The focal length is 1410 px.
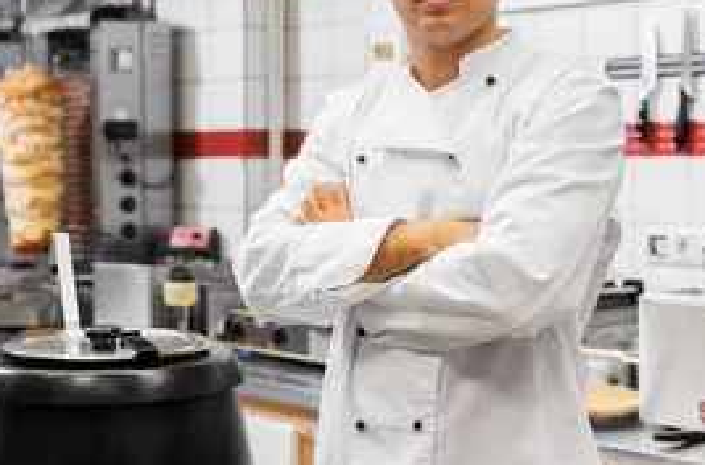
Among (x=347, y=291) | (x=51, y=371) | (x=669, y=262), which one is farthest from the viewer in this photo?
(x=669, y=262)

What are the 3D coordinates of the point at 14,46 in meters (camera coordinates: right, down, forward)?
(-1.25, -0.69, 5.12)

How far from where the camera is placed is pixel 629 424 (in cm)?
312

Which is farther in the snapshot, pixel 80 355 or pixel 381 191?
pixel 381 191

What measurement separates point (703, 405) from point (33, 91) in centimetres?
265

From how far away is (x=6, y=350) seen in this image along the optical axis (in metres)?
1.47

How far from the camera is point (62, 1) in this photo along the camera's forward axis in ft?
16.5

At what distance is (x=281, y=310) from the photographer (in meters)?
2.15

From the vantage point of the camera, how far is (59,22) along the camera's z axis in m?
4.85

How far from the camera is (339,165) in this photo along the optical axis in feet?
7.52

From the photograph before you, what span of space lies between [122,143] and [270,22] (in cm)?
65

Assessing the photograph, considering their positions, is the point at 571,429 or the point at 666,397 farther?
the point at 666,397

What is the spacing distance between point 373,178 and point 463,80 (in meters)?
0.20

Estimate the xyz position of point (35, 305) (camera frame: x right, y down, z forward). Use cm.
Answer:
(-104, 24, 456)

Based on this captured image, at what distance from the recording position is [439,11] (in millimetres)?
2054

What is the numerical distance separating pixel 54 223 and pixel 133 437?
3.53 metres

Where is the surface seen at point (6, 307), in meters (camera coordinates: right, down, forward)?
(-1.12, 0.25, 4.51)

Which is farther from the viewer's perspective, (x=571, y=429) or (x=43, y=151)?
(x=43, y=151)

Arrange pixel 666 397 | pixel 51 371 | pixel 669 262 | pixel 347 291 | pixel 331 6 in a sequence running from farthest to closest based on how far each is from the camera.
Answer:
pixel 331 6 → pixel 669 262 → pixel 666 397 → pixel 347 291 → pixel 51 371

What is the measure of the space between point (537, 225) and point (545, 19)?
6.57 feet

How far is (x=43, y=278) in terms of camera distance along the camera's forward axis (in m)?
4.86

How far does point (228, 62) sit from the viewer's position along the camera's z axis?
4.72 metres

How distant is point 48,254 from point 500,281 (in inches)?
124
